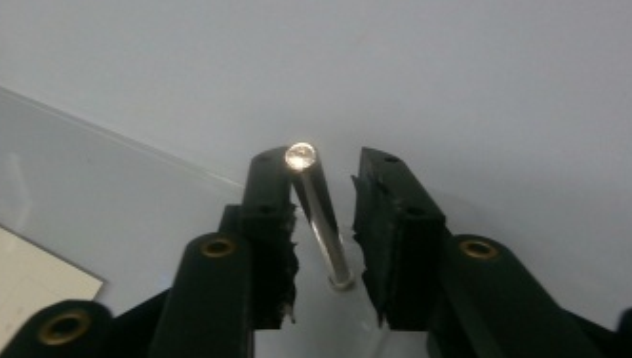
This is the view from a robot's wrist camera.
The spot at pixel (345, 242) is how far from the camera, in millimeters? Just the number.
128

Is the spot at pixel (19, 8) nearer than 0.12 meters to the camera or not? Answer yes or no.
no

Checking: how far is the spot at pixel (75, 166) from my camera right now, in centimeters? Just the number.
17.5

